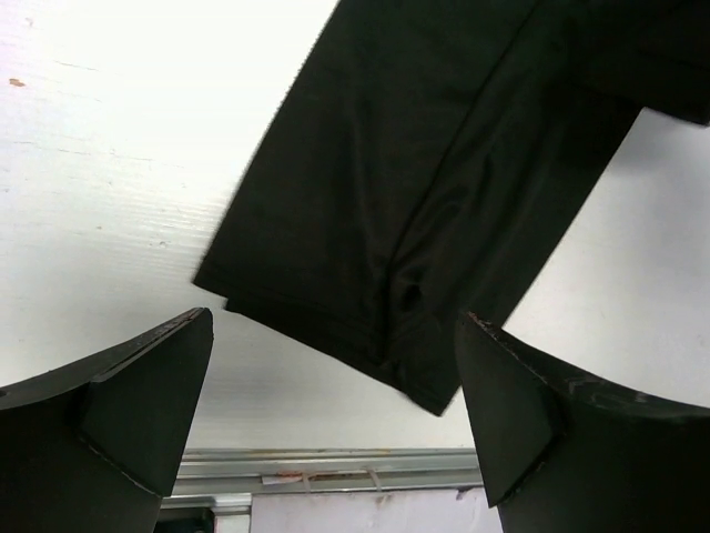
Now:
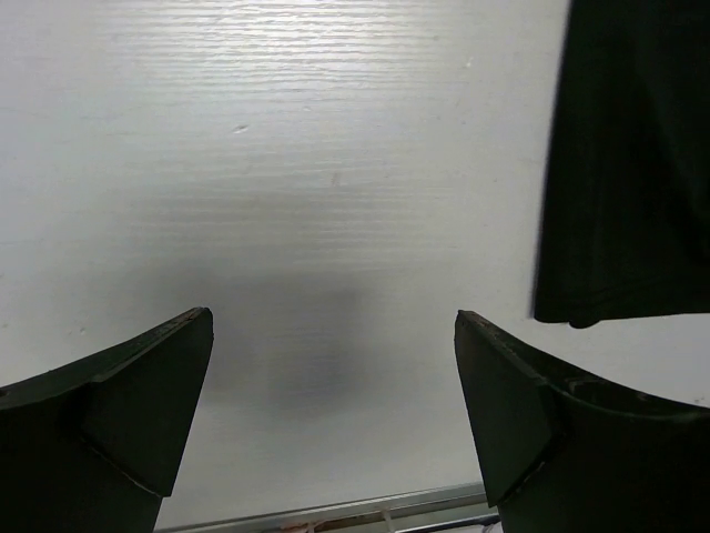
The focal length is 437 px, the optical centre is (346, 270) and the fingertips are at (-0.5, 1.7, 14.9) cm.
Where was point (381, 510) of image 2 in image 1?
[368, 470]
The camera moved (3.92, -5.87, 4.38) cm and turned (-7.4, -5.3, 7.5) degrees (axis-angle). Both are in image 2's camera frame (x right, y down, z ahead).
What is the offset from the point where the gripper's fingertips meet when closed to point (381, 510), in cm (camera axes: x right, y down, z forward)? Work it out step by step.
In image 1: (368, 470)
Lens distortion: small
Without the rotation = (368, 470) rotated by (7.4, 5.3, -7.5) degrees = (428, 400)
Parallax in y = 400 − 510 = -110 px
Pixels from centre = 400 − 270 = 130 px
Depth = (focal length × move down − pixels from centre × move ahead) ÷ parallax = (437 × (-5.87) − 130 × 4.38) ÷ (-110) = (-2565.19 − 569.4) ÷ (-110) = -3134.59 ÷ (-110) = 28.5 cm
Right of the camera = (x − centre x) × depth ÷ focal length = (381 − 346) × 28.5 ÷ 437 = 2.3 cm
Down from the camera = (y − centre y) × depth ÷ focal length = (510 − 270) × 28.5 ÷ 437 = 15.7 cm
Offset = (right, down, depth) − fingertips = (2.3, 15.7, 28.5) − (-0.5, 1.7, 14.9) = (2.8, 14.0, 13.6) cm
Is that point where the fingertips would close? no
